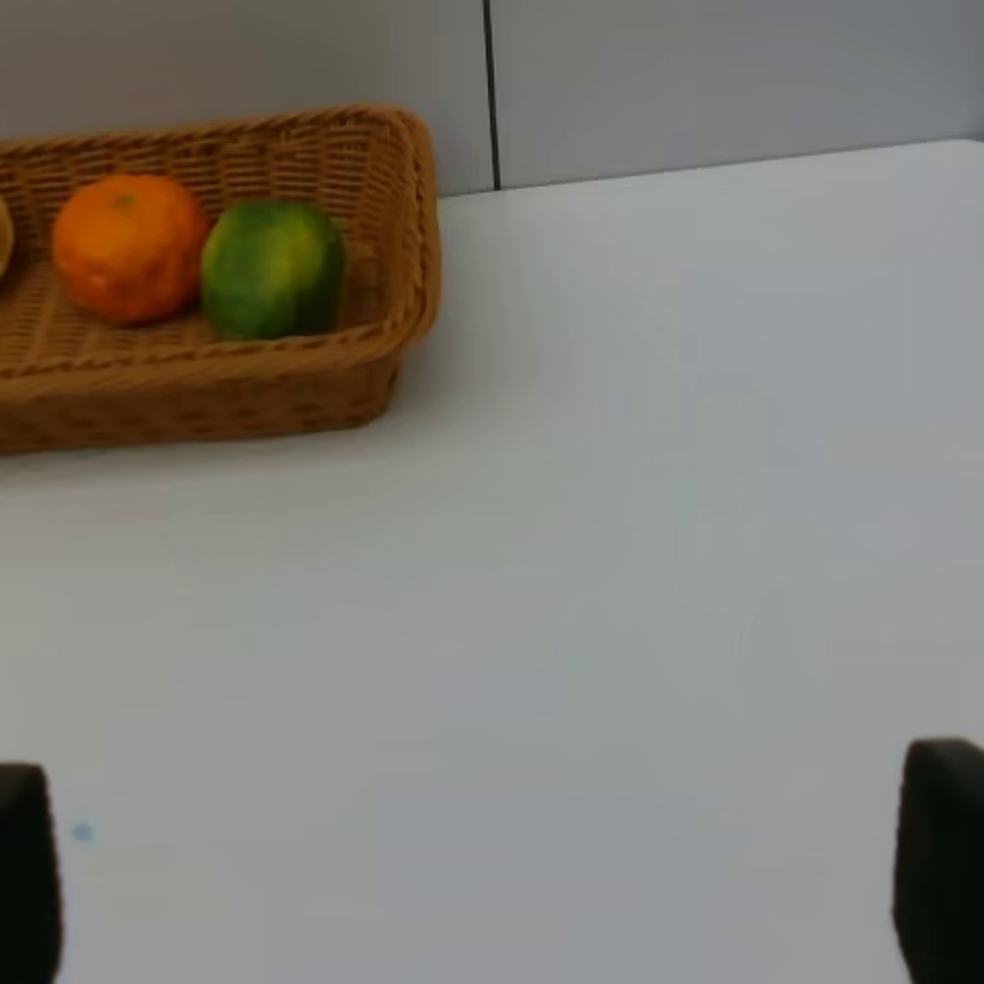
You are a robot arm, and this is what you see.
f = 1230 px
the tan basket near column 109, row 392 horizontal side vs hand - Left.
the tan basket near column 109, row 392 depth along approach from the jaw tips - 15 inches.
